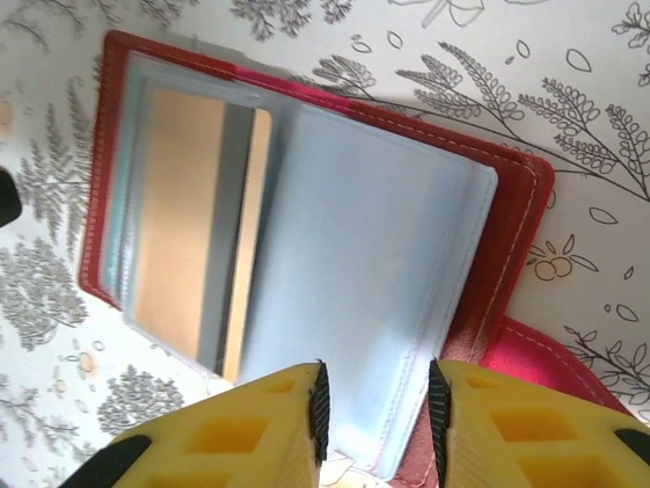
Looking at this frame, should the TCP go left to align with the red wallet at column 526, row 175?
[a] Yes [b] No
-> [b] No
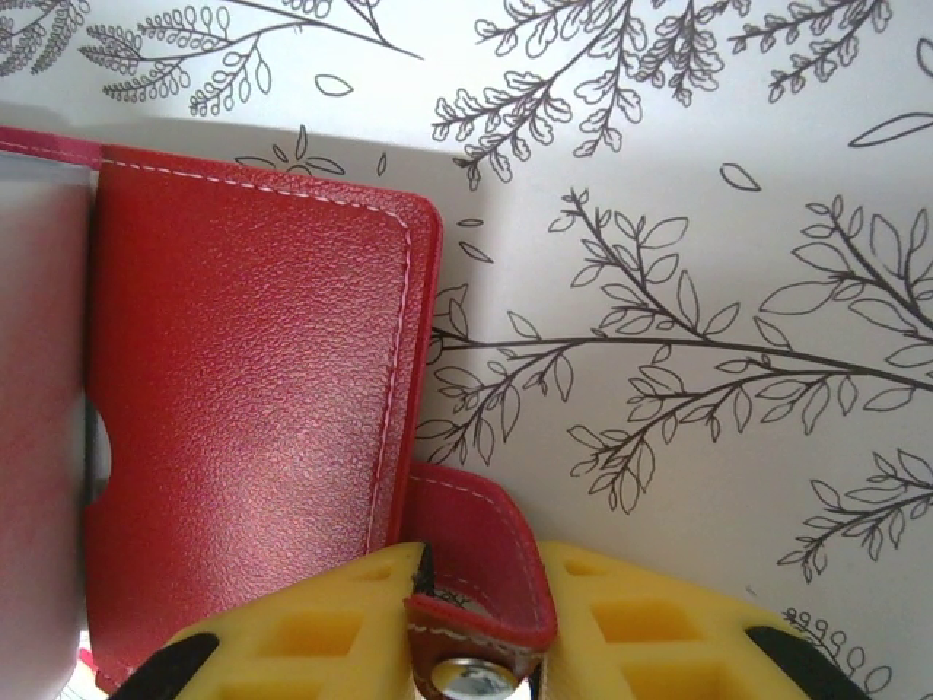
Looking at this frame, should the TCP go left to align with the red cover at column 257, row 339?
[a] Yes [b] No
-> [a] Yes
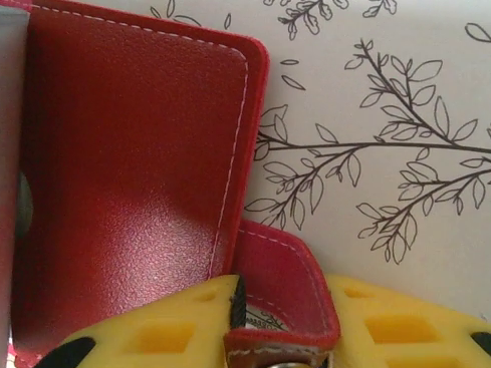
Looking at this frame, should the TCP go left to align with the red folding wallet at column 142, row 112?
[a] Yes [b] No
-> [a] Yes
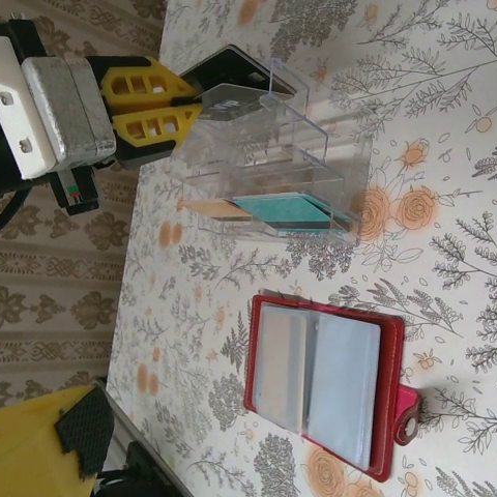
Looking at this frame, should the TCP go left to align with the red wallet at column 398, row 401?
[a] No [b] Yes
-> [a] No
